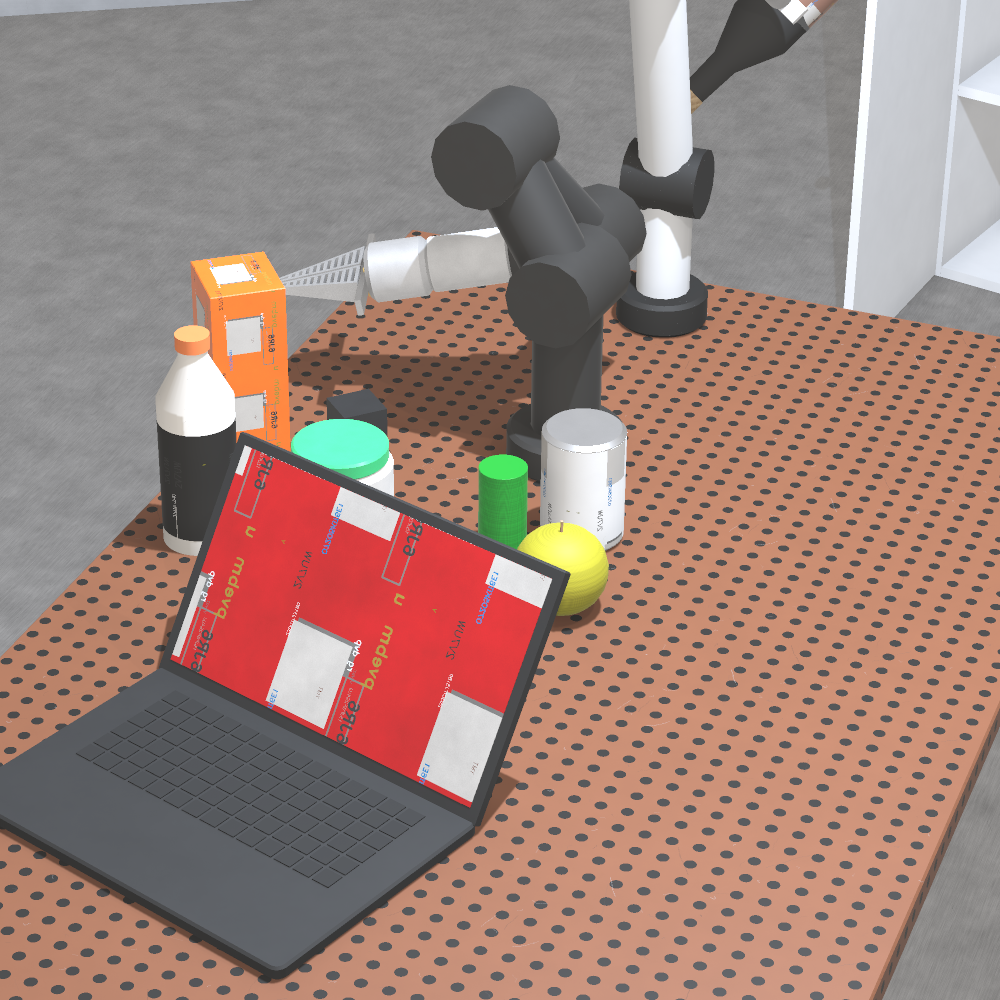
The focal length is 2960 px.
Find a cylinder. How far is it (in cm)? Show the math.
Position in the image: (503, 499)
Edges: (478, 502), (526, 502)
Size in pixels = 526 - 478 = 48 px
Actual size ≈ 4.1 cm
Distance from the camera = focal length · actual size / size in pixels = 2960 · 4.1 / 48 = 252.8 cm
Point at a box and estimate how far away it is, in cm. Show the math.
Position in the image: (247, 338)
Edges: (209, 355), (286, 351)
Size in pixels = √((286 - 209)² + (355 - 351)²) = 77 px
Actual size ≈ 6.9 cm
Distance from the camera = focal length · actual size / size in pixels = 2960 · 6.9 / 77 = 265.2 cm
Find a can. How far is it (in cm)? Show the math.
Position in the image: (584, 472)
Edges: (581, 526), (585, 408)
Size in pixels = √((585 - 581)² + (526 - 408)²) = 118 px
Actual size ≈ 10.4 cm
Distance from the camera = focal length · actual size / size in pixels = 2960 · 10.4 / 118 = 260.9 cm
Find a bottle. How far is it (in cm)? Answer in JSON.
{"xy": [193, 439], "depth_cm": 252.6}
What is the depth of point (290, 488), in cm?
236.7
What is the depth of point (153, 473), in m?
3.916
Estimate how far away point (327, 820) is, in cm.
224.3
